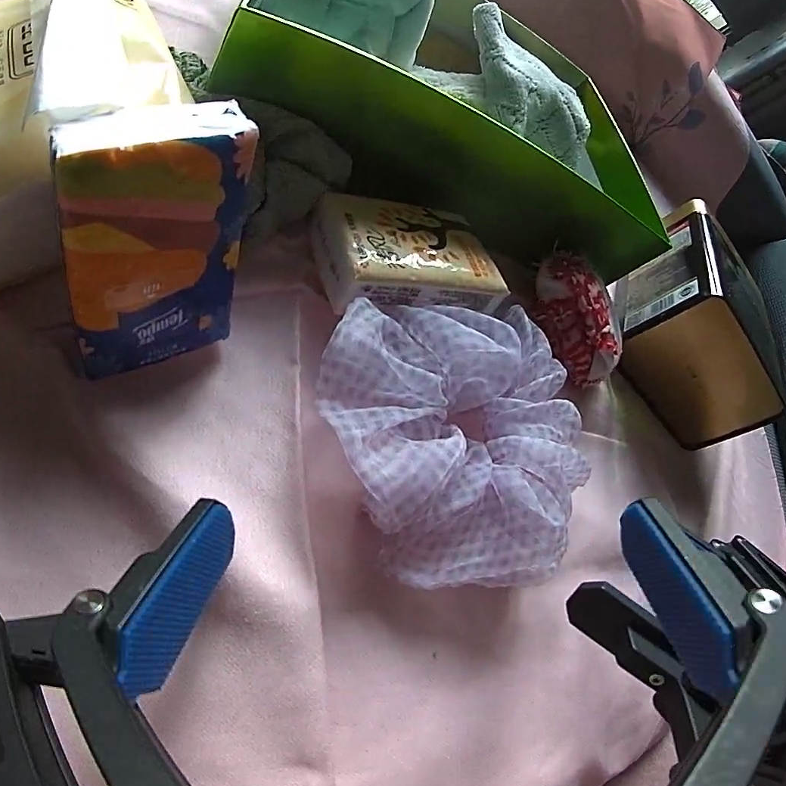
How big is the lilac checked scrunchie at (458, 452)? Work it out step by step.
Real size ~ 9.4 cm
Opposite edges: (450, 306), (457, 585)
Size in pixels = sqrt((457 - 450)**2 + (585 - 306)**2) = 279 px
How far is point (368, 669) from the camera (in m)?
0.13
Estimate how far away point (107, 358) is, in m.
0.11
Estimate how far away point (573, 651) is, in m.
0.18
